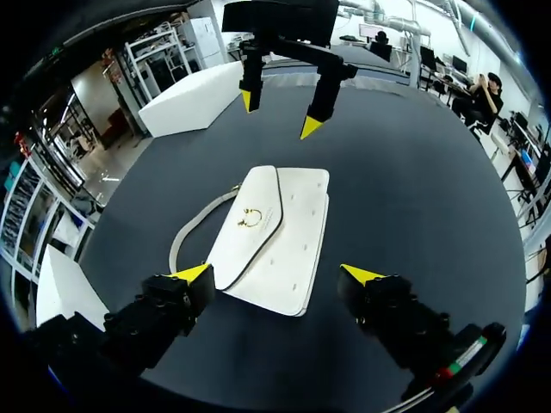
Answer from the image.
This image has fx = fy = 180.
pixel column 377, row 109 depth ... 46.0 cm.
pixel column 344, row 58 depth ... 101.7 cm.
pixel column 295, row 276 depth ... 18.4 cm.
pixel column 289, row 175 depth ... 27.1 cm.
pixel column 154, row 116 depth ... 51.4 cm.
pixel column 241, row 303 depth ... 22.5 cm.
